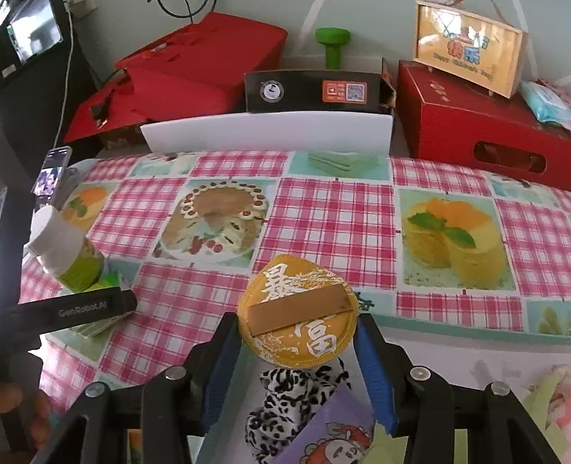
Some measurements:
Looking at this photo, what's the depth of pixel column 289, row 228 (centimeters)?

26.9

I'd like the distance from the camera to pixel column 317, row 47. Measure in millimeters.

529

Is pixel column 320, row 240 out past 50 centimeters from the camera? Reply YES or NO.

NO

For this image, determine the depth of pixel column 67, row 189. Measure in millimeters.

395

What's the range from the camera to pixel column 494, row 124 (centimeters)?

31.1

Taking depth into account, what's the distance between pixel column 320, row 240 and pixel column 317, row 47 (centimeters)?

50.3

